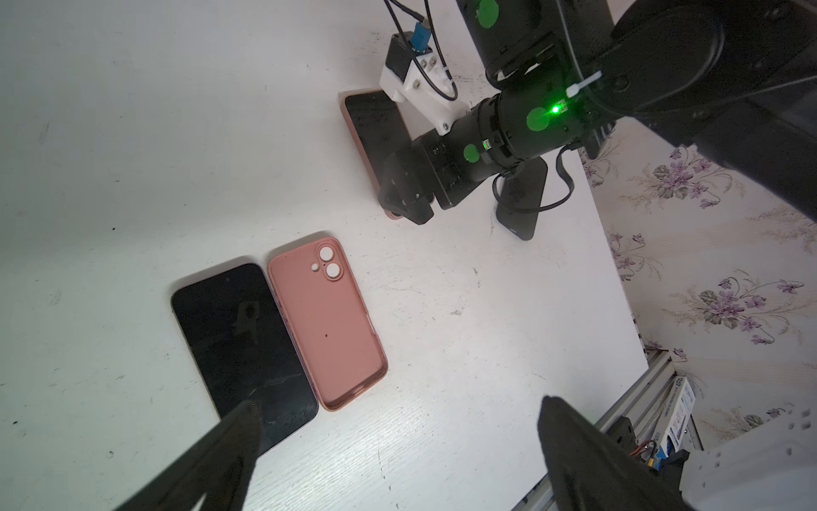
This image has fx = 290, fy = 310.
Query: How far is the bare phone from the end effector fingertips? Reply in plain English.
Result: The separation between the fingertips and the bare phone measures 21.2 cm.
Query: Would a 30 cm advance of the TCP along its approach vector fall short of the empty pink case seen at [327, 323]?
Result: no
Query: Tell me the sideways offset of the empty pink case relative to the end effector. Reply in plain English.
Result: The left/right displacement of the empty pink case relative to the tool tip is 7.7 cm left.
